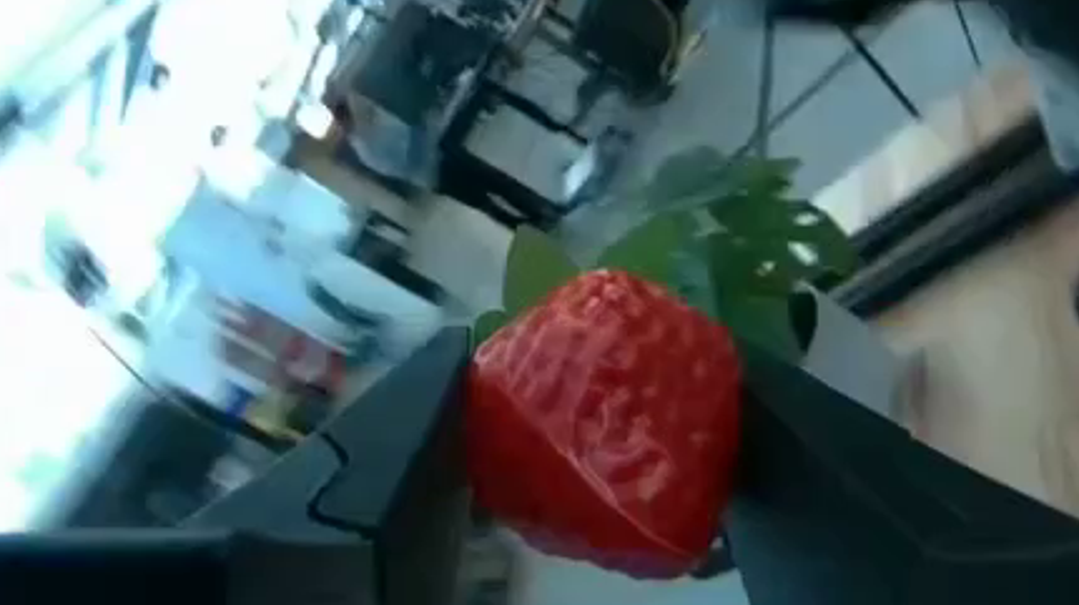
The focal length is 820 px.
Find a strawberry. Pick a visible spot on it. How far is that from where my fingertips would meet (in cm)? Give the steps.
Where the fingertips would meet: at (589, 365), depth ~ 11.0 cm
Strawberry: at (603, 380), depth ~ 9.2 cm
Forward = object depth - fingertip depth = 9.2 - 11.0 = -1.8 cm
Right of the fingertips ~ 0.0 cm
Down from the fingertips ~ -0.1 cm
Distance = sqrt(forward**2 + right**2 + down**2) = sqrt((-1.8)**2 + 0.0**2 + (-0.1)**2) = 1.8 cm
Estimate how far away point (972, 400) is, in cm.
47.4
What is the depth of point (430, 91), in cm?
442.7
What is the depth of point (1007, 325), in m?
0.480
